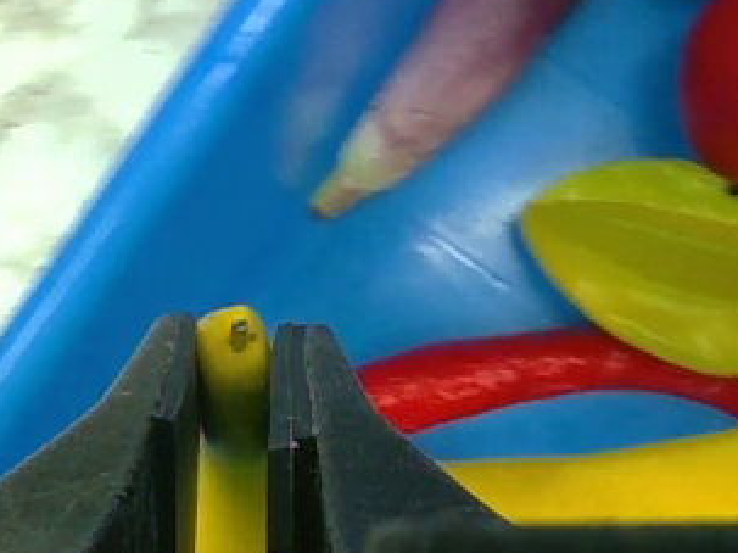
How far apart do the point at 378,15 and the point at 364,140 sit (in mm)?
55

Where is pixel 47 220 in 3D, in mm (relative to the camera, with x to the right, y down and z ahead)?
(-118, -21, 377)

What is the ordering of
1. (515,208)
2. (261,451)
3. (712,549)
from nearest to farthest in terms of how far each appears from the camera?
1. (712,549)
2. (261,451)
3. (515,208)

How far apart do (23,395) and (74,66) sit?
16.6cm

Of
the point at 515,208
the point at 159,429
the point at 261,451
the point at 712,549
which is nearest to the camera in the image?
the point at 712,549

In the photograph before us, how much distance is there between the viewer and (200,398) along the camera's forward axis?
12.8 centimetres

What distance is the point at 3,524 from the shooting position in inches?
3.04

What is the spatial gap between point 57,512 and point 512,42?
280 millimetres

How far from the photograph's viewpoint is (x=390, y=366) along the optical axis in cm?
34.6

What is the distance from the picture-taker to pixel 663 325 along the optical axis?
1.061 ft

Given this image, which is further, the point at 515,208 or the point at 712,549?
the point at 515,208

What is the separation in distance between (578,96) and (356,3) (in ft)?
0.380

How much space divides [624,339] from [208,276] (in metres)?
0.126

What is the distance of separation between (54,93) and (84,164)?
0.094 feet

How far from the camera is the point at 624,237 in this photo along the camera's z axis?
32.6 cm

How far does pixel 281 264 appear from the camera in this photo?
367 mm

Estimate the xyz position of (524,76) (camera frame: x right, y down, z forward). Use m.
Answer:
(0.053, -0.070, 0.367)

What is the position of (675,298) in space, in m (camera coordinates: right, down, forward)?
(0.091, 0.006, 0.324)

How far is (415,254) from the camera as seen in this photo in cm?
36.9

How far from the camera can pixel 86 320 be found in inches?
10.01

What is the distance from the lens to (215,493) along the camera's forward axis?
13.0 centimetres

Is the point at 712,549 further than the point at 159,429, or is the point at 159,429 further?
the point at 159,429
